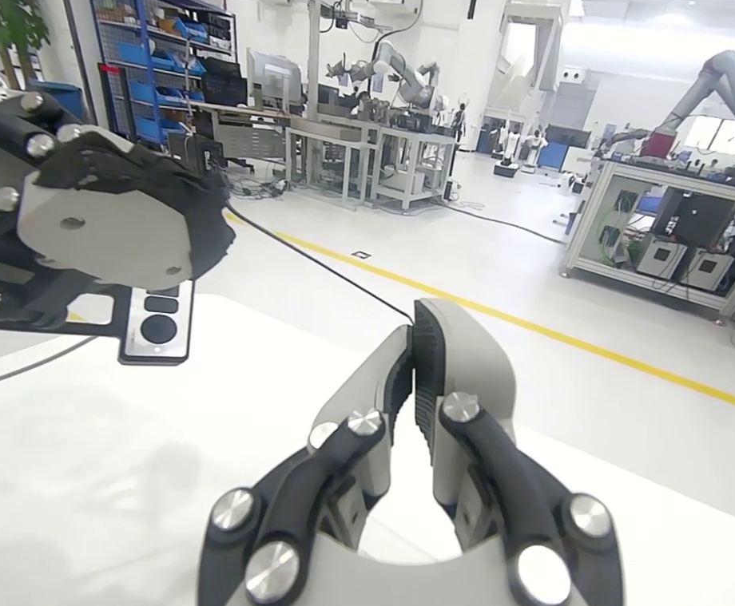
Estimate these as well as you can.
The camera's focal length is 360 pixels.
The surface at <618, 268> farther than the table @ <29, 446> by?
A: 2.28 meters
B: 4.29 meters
A
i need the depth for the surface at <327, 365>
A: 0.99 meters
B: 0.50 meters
B
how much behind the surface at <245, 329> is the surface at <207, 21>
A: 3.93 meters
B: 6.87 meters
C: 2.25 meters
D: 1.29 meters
A
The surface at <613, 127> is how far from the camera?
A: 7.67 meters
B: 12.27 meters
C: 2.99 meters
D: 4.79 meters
D
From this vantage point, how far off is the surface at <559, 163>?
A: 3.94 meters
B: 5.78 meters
B
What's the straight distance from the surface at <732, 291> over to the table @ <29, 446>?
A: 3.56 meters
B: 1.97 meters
A
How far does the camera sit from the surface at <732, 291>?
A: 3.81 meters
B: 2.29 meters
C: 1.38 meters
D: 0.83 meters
B
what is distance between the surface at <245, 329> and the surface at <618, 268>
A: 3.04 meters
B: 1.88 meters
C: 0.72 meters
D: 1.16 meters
A
